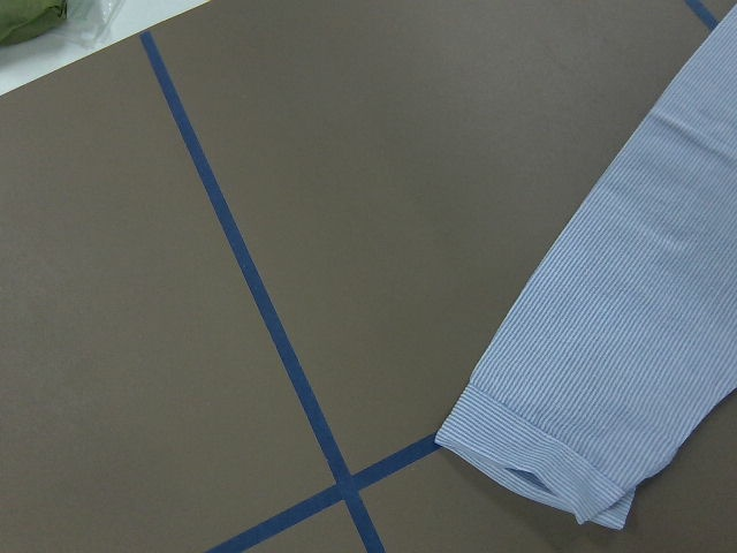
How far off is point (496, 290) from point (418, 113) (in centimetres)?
14.9

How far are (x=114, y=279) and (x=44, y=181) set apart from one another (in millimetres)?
106

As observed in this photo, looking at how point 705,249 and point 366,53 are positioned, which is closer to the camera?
point 705,249

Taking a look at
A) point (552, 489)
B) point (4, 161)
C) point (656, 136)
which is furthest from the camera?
point (4, 161)

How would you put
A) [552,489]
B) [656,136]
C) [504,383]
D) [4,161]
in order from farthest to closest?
1. [4,161]
2. [656,136]
3. [504,383]
4. [552,489]

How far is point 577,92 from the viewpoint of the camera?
40.2 cm

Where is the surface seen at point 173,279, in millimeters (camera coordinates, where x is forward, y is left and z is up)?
(381, 139, 0)

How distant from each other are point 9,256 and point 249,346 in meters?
0.199

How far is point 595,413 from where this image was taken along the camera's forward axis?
1.078 feet

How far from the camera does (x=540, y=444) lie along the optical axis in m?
0.325

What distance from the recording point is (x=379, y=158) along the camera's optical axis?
1.304ft

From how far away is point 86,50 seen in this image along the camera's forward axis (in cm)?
55.6

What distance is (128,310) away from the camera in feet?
1.235

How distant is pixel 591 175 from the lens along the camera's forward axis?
1.250ft

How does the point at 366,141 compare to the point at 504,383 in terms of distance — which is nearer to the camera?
the point at 504,383

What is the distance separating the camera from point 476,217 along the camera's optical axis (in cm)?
37.8

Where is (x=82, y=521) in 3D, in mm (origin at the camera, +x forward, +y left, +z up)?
(336, 181, -153)

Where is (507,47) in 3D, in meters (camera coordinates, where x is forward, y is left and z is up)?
(0.418, -0.108, 0.181)

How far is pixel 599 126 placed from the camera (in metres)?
0.392

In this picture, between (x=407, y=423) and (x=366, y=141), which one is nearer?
(x=407, y=423)

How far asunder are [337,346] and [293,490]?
94 mm

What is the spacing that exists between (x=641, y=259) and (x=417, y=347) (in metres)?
0.161

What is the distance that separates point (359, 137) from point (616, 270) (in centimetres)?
20.5
